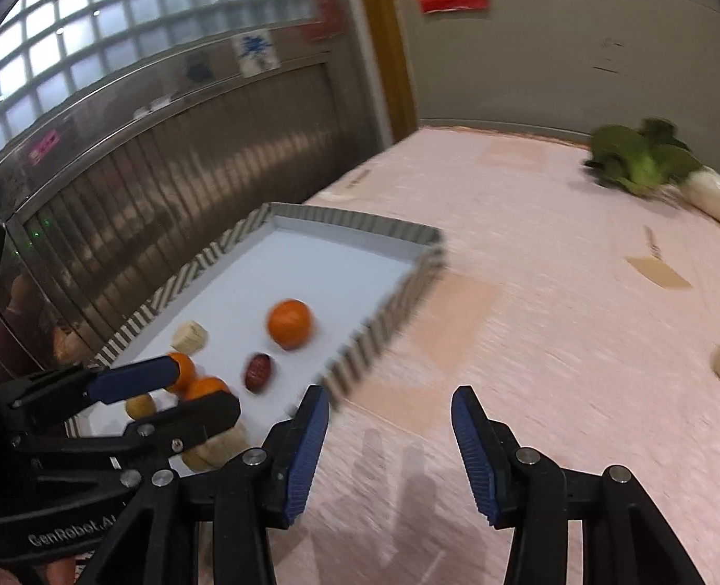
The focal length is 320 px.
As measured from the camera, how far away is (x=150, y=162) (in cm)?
35.5

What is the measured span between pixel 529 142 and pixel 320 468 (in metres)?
0.57

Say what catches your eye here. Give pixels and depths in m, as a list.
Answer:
- metal shutter (146, 193): 0.366 m
- dark red date (258, 370): 0.204 m
- pink cloth (565, 340): 0.180 m
- green leafy vegetable (639, 160): 0.261 m

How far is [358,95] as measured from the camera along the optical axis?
0.63 meters

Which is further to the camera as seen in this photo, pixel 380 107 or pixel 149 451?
pixel 380 107

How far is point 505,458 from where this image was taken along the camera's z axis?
71 millimetres

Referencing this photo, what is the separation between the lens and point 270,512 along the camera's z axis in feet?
0.20

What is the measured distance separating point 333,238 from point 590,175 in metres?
0.36

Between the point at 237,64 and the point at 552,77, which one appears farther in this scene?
the point at 552,77

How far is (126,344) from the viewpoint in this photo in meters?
0.26

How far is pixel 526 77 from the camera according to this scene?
513 millimetres

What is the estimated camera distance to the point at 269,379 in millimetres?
211

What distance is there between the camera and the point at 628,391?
0.455 feet

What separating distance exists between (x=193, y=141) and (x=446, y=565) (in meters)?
0.54

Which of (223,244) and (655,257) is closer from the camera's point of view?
(655,257)

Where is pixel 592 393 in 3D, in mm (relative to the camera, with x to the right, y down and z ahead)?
(138, 59, 148)

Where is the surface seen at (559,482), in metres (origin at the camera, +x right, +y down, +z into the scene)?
(0.048, 0.046, 0.057)

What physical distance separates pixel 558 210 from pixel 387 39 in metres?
0.60
